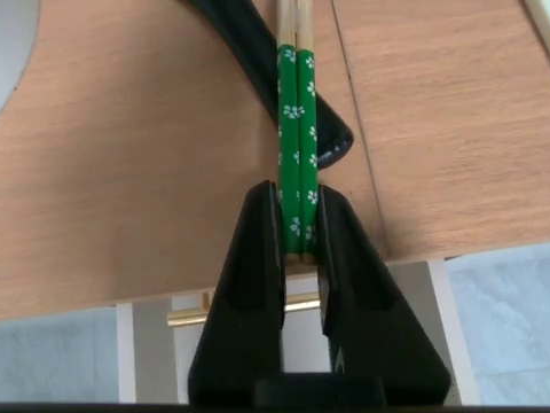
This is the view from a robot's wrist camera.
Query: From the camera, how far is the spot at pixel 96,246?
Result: ~13.7 centimeters
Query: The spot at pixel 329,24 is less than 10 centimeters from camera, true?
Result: No
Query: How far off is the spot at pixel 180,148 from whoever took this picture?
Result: ~14.5 centimeters
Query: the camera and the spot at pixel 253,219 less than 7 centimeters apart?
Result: No
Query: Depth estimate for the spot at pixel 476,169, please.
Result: ~13.8 centimeters
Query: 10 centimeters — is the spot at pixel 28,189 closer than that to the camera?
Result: No
